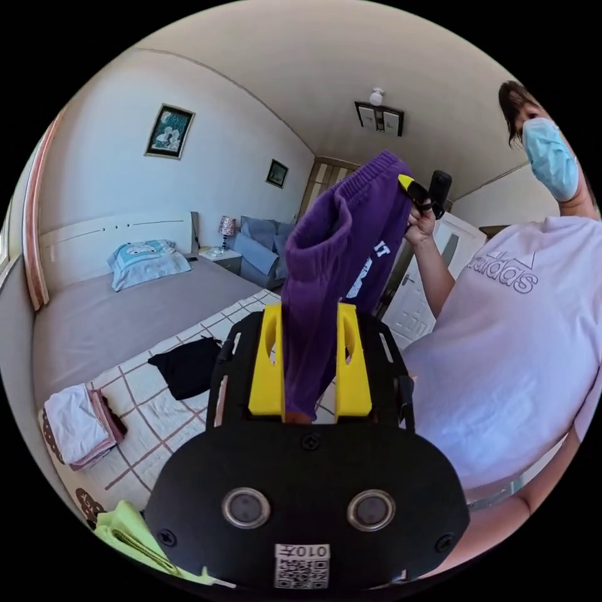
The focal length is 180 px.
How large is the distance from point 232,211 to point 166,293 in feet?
6.245

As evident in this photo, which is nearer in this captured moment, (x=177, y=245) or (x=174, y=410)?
(x=174, y=410)

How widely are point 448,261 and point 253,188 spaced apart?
10.996ft

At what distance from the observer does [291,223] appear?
4.209 m

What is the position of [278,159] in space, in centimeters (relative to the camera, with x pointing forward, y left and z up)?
(265.6, 46.5, 281.6)

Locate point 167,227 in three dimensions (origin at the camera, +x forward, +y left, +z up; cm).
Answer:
(152.9, 153.8, 89.5)

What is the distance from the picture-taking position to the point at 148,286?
1.083 metres

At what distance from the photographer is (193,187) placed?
1.605 metres

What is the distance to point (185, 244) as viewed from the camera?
1833 millimetres

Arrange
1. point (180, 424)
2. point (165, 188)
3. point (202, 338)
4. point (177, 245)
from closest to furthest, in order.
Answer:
point (180, 424), point (202, 338), point (165, 188), point (177, 245)

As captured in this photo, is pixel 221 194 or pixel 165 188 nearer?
pixel 165 188

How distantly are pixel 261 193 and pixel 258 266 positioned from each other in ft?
5.070

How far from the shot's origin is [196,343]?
78.9 cm

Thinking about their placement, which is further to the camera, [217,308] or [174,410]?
[217,308]

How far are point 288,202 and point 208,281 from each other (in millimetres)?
3215

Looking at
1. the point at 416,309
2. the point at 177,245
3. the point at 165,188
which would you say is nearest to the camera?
the point at 165,188

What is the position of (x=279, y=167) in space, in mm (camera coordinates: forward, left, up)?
(2830, 455, 2749)

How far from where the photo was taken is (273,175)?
2.791 meters

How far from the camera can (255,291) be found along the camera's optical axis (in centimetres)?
152.8

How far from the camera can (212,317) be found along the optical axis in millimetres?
1045

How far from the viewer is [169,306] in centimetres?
99.2

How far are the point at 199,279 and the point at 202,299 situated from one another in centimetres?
35.3

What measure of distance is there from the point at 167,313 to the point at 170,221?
4.464 ft
